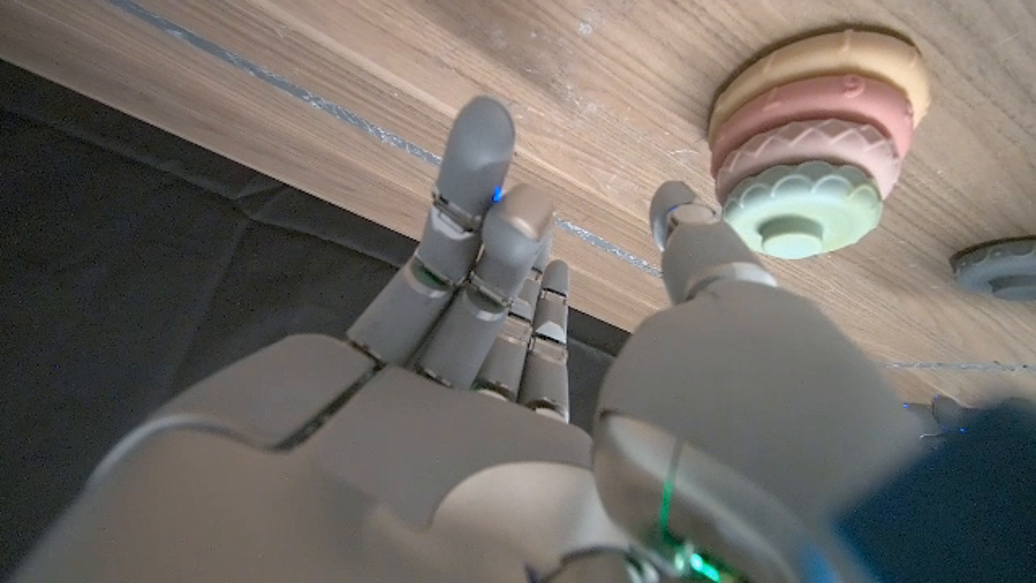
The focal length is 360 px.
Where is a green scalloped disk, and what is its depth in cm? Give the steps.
Pixel: (800, 209)
Edges: (792, 165), (814, 255)
Size in pixels = sqrt((814 - 792)^2 + (255 - 165)^2) = 93 px
Physical size ≈ 4.5 cm
Depth = focal length * physical size / size in pixels = 360 * 4.5 / 93 = 17.4 cm
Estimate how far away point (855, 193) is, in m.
0.16
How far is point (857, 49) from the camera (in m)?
0.15
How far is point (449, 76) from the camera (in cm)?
25.2
